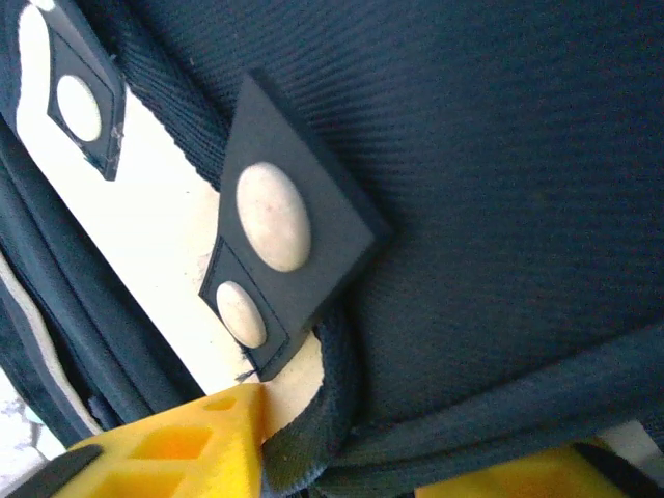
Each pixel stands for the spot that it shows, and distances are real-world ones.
### I'm wondering how far the point at 114,442 is from the point at 42,127.
They're about 3.5 inches apart.

### Determine whether the point at 20,466 is positioned farther from the camera than the point at 114,442. True or false?
True.

### From this vantage point, how far off is the point at 147,175?
That's 3.7 inches.

### I'd like the distance from the camera to the point at 28,92.
Around 4.1 inches.

